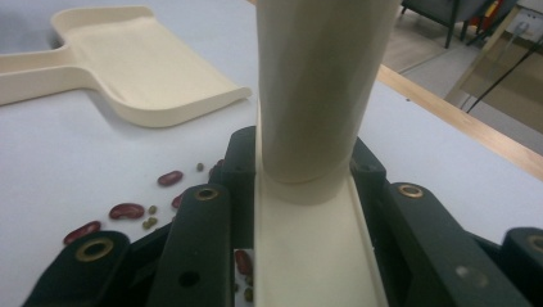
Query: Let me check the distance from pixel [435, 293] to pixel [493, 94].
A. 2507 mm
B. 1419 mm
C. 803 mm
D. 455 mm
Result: B
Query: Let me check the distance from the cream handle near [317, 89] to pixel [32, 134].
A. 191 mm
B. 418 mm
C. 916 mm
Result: A
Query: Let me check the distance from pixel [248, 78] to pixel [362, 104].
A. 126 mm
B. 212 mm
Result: B
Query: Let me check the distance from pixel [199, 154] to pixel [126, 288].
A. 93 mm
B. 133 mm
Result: B
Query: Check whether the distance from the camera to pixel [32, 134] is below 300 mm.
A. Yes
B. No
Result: A
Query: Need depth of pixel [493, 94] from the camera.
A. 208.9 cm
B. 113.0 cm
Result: B
